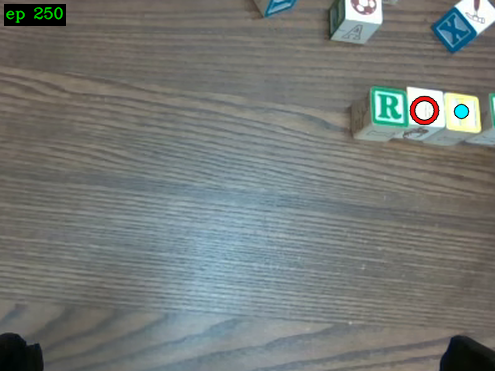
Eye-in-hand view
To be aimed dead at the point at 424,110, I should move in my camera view up.
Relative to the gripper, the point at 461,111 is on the right.
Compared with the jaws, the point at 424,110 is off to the right.
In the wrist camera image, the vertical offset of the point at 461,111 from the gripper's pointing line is 0.4 in up.
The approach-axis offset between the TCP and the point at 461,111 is 9.4 in.
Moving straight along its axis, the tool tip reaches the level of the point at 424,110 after 9.2 in.
